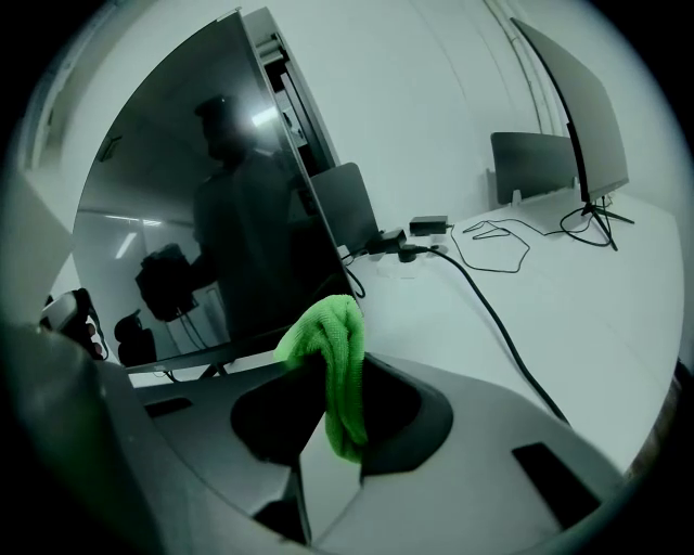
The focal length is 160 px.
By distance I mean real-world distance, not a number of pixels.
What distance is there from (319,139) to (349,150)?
298 millimetres

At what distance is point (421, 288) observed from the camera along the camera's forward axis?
0.944 ft

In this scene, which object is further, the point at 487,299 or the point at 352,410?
the point at 487,299

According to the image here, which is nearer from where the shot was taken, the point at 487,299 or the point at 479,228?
the point at 487,299

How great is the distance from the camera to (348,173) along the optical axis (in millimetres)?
378

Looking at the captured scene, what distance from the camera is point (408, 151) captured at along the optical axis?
413 millimetres

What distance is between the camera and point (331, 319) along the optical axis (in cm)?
9.6

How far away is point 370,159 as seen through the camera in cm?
42.1

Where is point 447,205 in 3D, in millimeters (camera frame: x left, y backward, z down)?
(-350, -496, -236)

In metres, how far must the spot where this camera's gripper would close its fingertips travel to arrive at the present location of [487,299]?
0.248

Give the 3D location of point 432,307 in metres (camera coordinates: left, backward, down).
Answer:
(-0.137, -0.244, 0.056)

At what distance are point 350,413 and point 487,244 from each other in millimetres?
430

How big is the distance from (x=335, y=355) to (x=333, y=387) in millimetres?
23

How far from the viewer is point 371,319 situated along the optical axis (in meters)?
0.275

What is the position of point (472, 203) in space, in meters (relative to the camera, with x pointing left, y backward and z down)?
(-0.468, -0.497, -0.261)

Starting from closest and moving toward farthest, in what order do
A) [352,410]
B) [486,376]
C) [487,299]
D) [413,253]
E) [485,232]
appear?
1. [352,410]
2. [486,376]
3. [487,299]
4. [413,253]
5. [485,232]

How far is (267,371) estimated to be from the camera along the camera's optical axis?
2.44 inches

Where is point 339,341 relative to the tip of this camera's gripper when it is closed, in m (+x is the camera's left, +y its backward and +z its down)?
(-0.003, 0.014, -0.012)

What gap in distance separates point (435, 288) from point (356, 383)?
243 millimetres

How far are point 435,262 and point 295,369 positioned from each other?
349 mm

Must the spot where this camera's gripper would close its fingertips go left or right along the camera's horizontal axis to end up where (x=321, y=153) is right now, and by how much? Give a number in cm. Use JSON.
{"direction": "left", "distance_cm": 10.4}

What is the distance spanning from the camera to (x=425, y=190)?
470mm

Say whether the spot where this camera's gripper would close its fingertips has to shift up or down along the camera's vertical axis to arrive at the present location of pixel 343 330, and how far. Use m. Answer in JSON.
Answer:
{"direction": "up", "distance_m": 0.019}

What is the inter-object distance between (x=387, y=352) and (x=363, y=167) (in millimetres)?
474

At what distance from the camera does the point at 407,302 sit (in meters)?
0.273

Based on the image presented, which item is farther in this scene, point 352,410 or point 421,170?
point 421,170

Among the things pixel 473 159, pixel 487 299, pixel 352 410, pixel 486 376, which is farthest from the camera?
pixel 473 159
